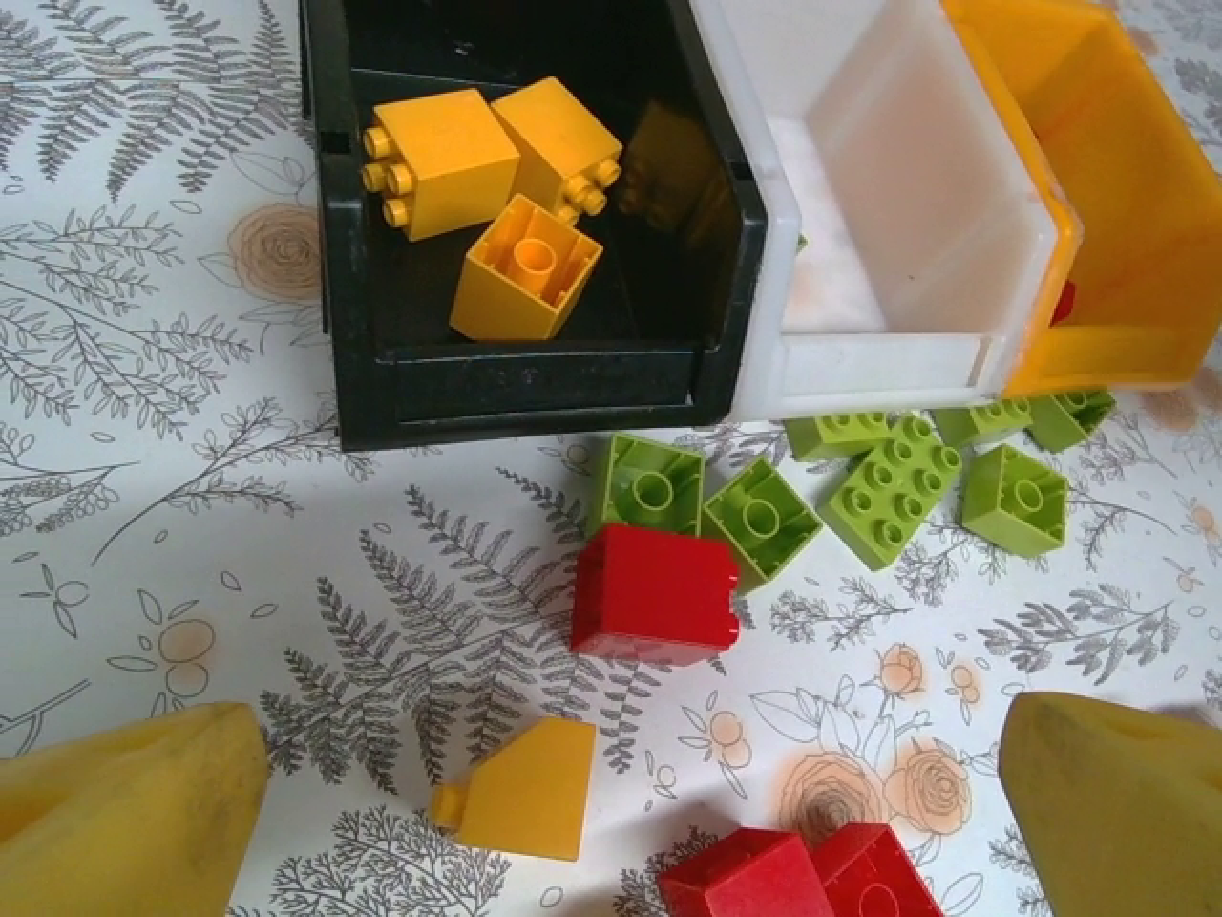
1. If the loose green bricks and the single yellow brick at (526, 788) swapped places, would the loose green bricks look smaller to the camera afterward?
No
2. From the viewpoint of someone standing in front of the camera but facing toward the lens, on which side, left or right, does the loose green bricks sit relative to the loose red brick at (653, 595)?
Left
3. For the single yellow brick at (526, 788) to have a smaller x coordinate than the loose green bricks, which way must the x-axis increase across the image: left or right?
Right
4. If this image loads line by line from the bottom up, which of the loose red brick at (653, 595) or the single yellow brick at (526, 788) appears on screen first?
The single yellow brick
